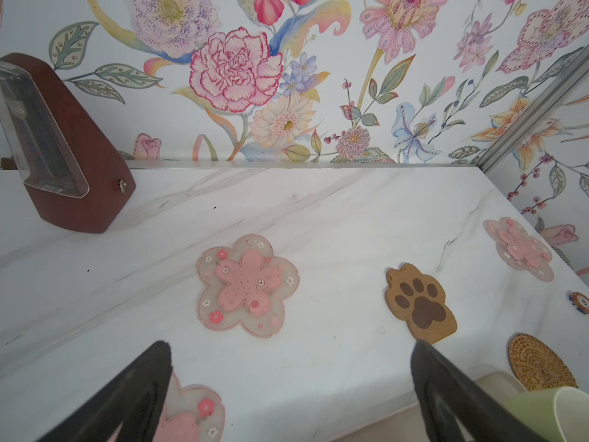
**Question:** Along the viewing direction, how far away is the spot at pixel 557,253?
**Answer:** 63.9 centimetres

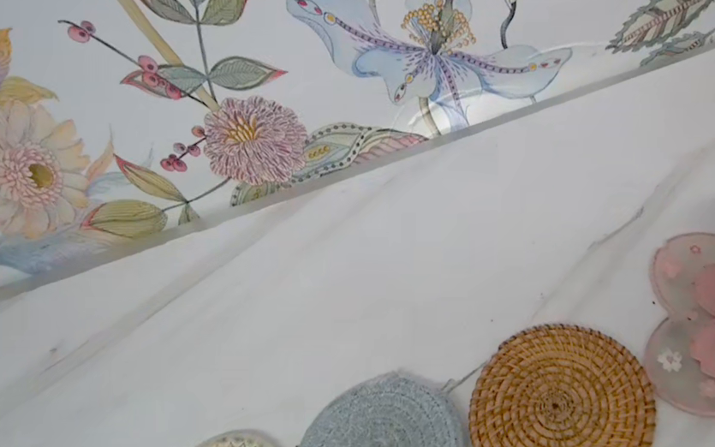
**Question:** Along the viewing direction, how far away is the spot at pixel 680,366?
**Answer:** 29.9 centimetres

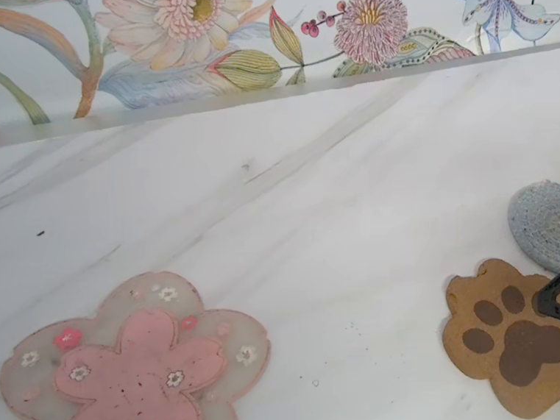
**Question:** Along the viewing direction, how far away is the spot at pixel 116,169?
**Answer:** 47.6 centimetres

